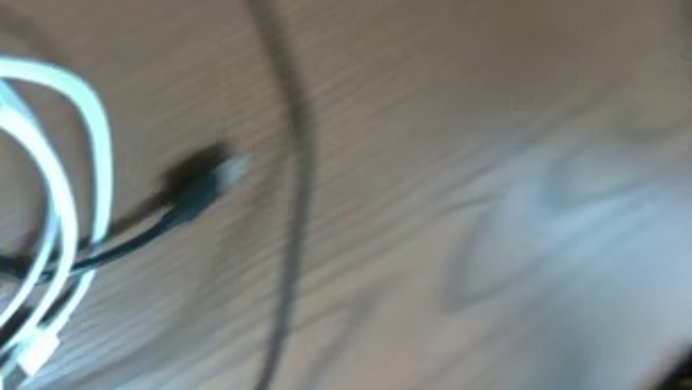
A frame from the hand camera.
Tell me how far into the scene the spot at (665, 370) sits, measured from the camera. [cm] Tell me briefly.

Seen from the camera, the spot at (665, 370) lies at a depth of 55.8 centimeters.

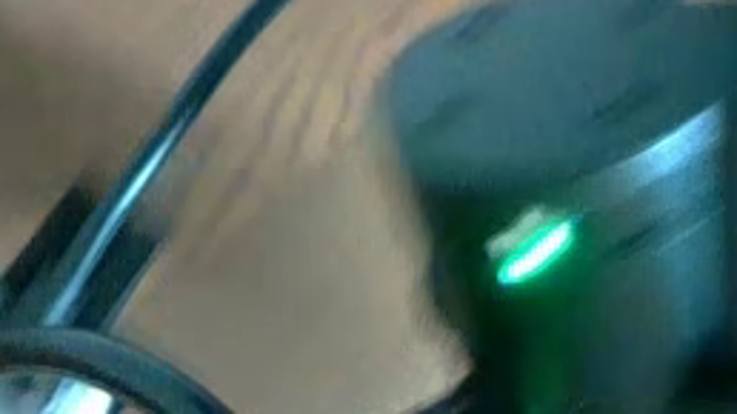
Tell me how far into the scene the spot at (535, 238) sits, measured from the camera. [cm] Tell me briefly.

Seen from the camera, the spot at (535, 238) lies at a depth of 13.0 centimeters.

